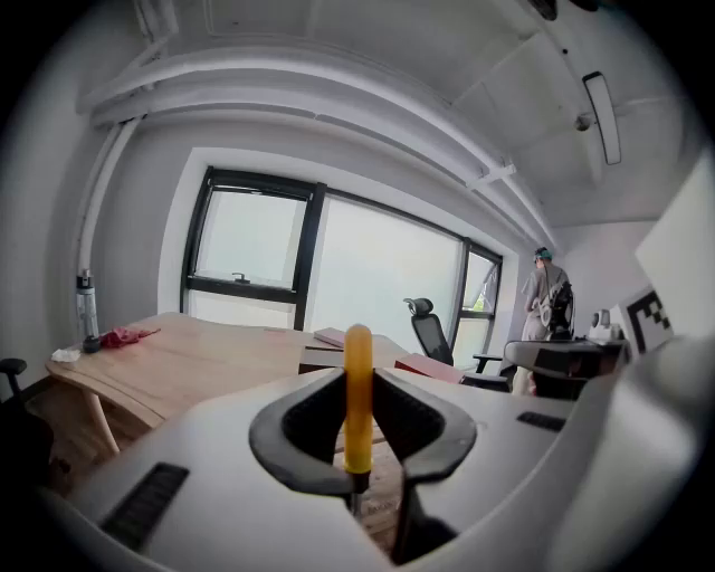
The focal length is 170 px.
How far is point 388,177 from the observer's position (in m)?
1.09

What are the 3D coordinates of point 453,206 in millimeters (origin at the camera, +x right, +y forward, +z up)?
(862, 1311, 713)

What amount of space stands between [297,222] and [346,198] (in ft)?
1.48

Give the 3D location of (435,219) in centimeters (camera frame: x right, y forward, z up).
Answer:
(76.7, 150.3, 64.8)

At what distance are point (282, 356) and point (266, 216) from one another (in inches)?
41.82

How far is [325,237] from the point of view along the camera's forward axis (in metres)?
1.33

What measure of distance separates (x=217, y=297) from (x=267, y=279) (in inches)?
16.52

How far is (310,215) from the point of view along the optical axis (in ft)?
3.89

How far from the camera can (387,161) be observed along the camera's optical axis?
1075mm

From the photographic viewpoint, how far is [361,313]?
147.1 cm

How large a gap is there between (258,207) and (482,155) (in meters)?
1.65

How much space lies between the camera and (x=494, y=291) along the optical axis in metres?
2.12

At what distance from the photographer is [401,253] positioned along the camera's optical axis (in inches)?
61.57

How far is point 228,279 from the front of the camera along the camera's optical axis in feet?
3.58

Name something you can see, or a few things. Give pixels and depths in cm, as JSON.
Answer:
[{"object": "upright yellow-handled screwdriver", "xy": [359, 391], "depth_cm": 9.5}]

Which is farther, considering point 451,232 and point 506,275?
point 506,275

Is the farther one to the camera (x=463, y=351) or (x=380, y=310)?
(x=463, y=351)
